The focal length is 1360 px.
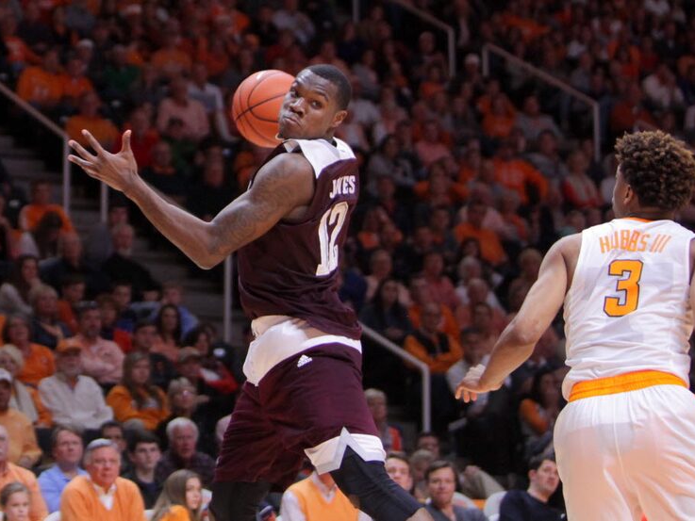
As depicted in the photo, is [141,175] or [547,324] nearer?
[547,324]

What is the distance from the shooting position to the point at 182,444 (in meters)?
9.38

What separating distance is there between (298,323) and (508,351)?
826 mm

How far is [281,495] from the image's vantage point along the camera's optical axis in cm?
943

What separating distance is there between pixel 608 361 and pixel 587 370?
0.09m

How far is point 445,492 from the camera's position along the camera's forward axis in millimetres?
9034

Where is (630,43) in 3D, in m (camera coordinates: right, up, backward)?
(3.84, 2.94, -18.47)

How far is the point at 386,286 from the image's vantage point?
39.8ft

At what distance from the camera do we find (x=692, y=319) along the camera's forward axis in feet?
14.8

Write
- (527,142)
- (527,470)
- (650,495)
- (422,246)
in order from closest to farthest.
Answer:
(650,495) → (527,470) → (422,246) → (527,142)

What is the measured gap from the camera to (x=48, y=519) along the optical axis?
8.41m

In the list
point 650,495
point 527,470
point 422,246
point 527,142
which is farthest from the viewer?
point 527,142

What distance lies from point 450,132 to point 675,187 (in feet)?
35.9

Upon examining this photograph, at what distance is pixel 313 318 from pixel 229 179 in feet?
26.6

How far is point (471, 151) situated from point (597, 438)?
10737 mm

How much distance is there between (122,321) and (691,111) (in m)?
9.11

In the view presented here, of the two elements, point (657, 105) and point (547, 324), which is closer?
point (547, 324)

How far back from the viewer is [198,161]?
13.0 m

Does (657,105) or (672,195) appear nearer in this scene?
(672,195)

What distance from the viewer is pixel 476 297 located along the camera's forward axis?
41.7 feet

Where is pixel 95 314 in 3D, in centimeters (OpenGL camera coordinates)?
(-195, -42, -1051)

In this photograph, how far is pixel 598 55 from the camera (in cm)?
1798

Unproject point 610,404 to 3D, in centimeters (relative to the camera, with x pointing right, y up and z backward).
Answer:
(84, -46, -435)
